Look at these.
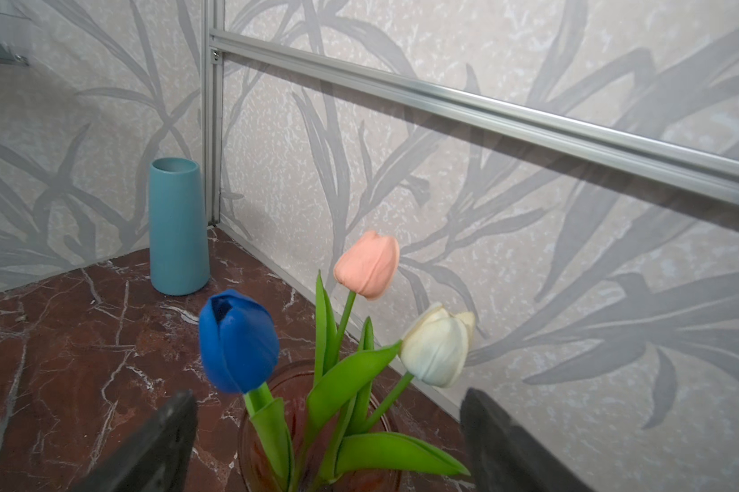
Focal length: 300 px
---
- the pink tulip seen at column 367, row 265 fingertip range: 4 inches
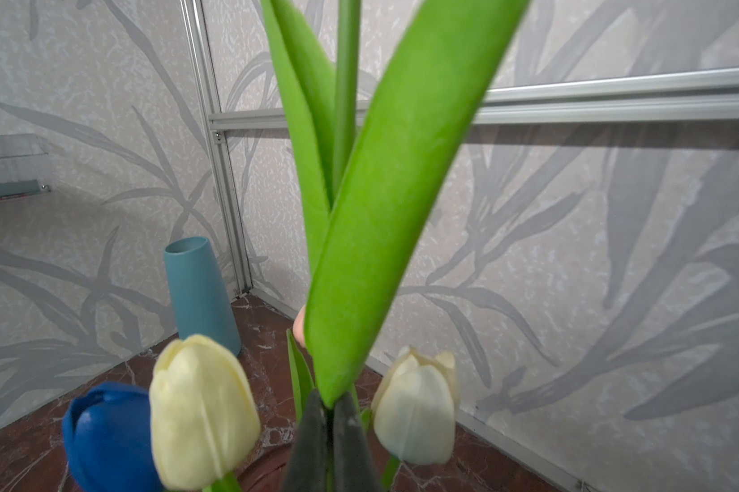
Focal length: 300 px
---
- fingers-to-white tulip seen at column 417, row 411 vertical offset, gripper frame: down: 1 inch
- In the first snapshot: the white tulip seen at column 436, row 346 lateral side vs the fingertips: right
